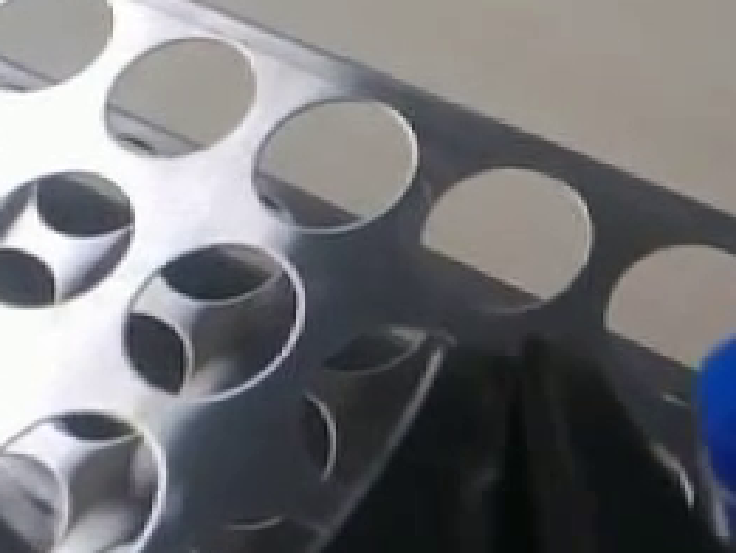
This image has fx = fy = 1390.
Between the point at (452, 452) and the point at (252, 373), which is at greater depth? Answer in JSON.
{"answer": "point at (252, 373)"}

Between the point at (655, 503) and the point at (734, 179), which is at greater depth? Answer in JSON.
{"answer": "point at (734, 179)"}

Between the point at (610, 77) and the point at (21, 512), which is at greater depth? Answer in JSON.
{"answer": "point at (610, 77)"}

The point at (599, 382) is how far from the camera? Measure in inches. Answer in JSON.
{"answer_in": 4.3}

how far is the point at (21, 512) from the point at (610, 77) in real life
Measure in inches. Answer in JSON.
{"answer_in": 6.9}

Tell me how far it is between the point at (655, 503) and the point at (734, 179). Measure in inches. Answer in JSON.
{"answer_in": 7.8}

